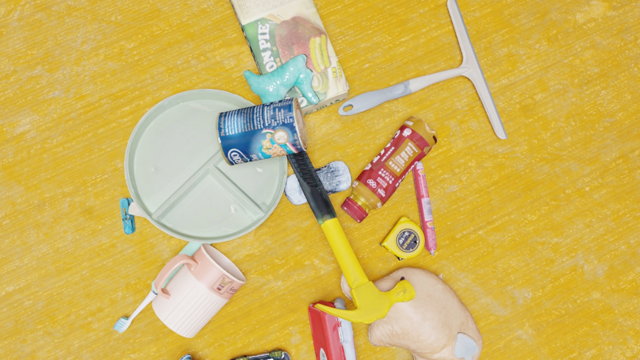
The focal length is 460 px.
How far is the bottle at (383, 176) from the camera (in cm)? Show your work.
Edge pixels: (427, 123), (349, 215)
True span across the line of sight ≈ 18.0 cm
Apparent span = √((427 - 349)² + (215 - 123)²) = 121 px
Distance = focal length · true span / apparent span = 460 · 18.0 / 121 = 68.4 cm
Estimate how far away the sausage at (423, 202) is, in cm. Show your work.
Edge pixels: (417, 162), (432, 255)
True span across the line of sight ≈ 14.5 cm
Apparent span = √((432 - 417)² + (255 - 162)²) = 94 px
Distance = focal length · true span / apparent span = 460 · 14.5 / 94 = 71.0 cm
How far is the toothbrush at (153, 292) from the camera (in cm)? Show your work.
Edge pixels: (196, 242), (116, 330)
True span across the line of sight ≈ 17.5 cm
Apparent span = √((196 - 116)² + (330 - 242)²) = 119 px
Distance = focal length · true span / apparent span = 460 · 17.5 / 119 = 67.6 cm
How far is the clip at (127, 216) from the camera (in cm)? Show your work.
Edge pixels: (125, 198), (130, 234)
True span across the line of sight ≈ 5.4 cm
Apparent span = √((130 - 125)² + (234 - 198)²) = 36 px
Distance = focal length · true span / apparent span = 460 · 5.4 / 36 = 69.0 cm
